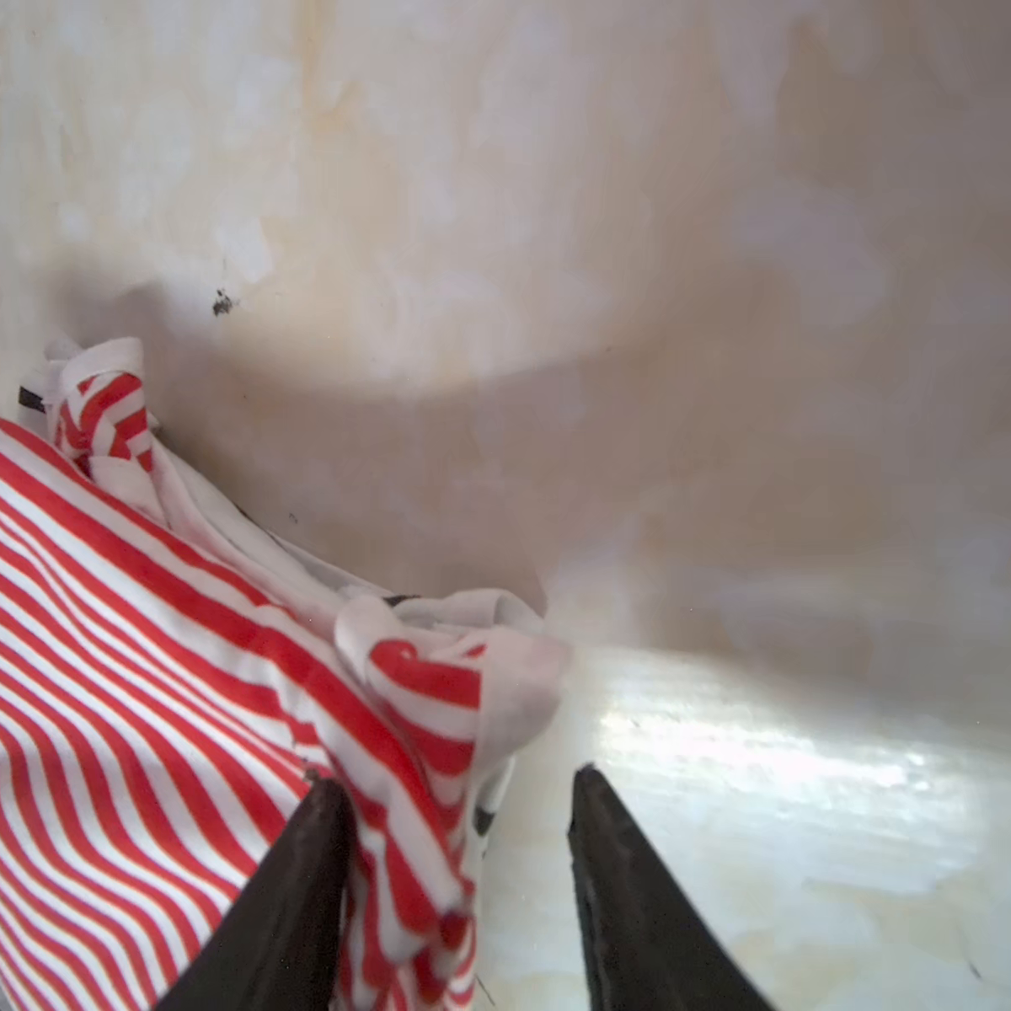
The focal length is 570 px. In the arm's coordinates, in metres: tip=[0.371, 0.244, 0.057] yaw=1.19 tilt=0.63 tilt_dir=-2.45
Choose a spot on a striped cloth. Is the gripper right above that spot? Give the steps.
Striped cloth: at (115, 703)
Going straight down, the gripper lands at: (452, 807)
Offset right in the picture: about -0.086 m
Offset up in the picture: about -0.004 m
Picture right, in the arm's axes = (cos(yaw), sin(yaw)) = (cos(1.19), sin(1.19)) = (0.372, 0.928)
Picture up, in the arm's axes = (-sin(yaw), cos(yaw)) = (-0.928, 0.372)
Move = offset right * picture right + offset up * picture up = -0.086 * (0.372, 0.928) + (-0.004) * (-0.928, 0.372) = (-0.028, -0.081) m
New position = tip + move = (0.371, 0.244) + (-0.028, -0.081) = (0.343, 0.163) m
Length of the move = sqrt((-0.028)^2 + (-0.081)^2) = 0.086 m
Lined up (within 0.02 m)? 0.086 >= 0.02, so no
